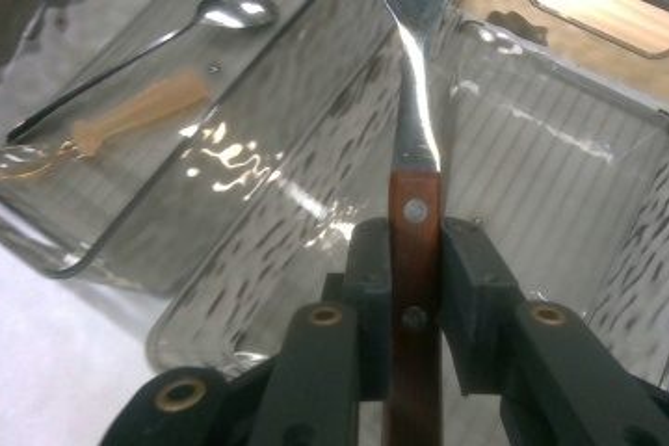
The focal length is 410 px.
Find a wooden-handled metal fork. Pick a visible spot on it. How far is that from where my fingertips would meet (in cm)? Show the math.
Where the fingertips would meet: pixel (410, 246), depth ≈ 11.2 cm
Wooden-handled metal fork: pixel (415, 231), depth ≈ 8.7 cm
Ahead = object depth − fingertip depth = 8.7 − 11.2 = -2.5 cm
Right of the fingertips ≈ -0.1 cm
Down from the fingertips ≈ -0.5 cm
Total distance = √(ahead² + right² + down²) = √((-2.5)² + (-0.1)² + (-0.5)²) = 2.6 cm
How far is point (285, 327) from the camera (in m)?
0.21
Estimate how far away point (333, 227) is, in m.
0.23
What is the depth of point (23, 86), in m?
0.23
